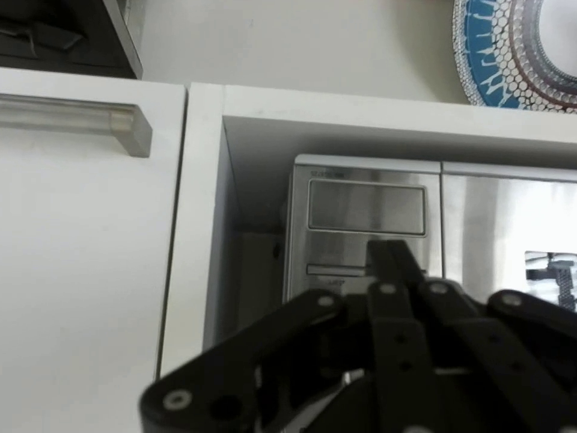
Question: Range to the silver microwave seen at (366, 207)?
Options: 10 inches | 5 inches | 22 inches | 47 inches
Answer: 10 inches

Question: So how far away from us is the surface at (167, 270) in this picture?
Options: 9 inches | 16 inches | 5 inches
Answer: 9 inches

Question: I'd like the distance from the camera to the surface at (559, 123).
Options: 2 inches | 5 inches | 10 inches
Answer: 10 inches

